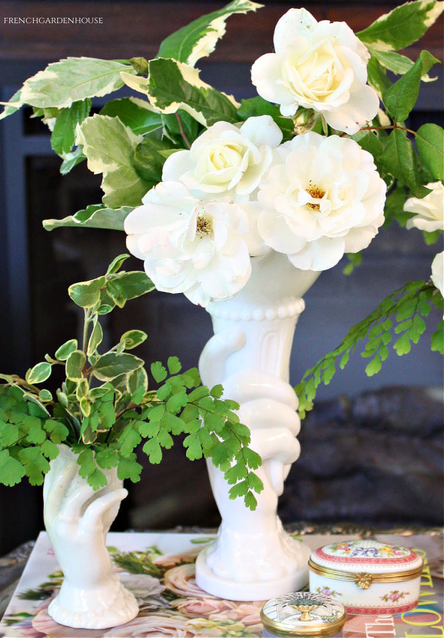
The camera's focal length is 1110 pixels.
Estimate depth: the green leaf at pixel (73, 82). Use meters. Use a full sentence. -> Relative to the camera, the green leaf at pixel (73, 82) sits at a depth of 0.612m.
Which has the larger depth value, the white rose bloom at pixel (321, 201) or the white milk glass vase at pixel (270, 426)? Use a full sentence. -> Ranking the white rose bloom at pixel (321, 201) and the white milk glass vase at pixel (270, 426) by depth, the farther comes out as the white milk glass vase.
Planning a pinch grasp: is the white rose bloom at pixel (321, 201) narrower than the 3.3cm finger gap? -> no
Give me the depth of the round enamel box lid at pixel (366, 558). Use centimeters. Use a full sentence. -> In this image, the depth of the round enamel box lid at pixel (366, 558) is roughly 62.9cm.
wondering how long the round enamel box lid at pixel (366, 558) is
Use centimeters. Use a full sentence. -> Judging from the image, the round enamel box lid at pixel (366, 558) is about 6.3cm long.
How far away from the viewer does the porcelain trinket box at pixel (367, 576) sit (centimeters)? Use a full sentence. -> The porcelain trinket box at pixel (367, 576) sits 61.7cm from the camera.
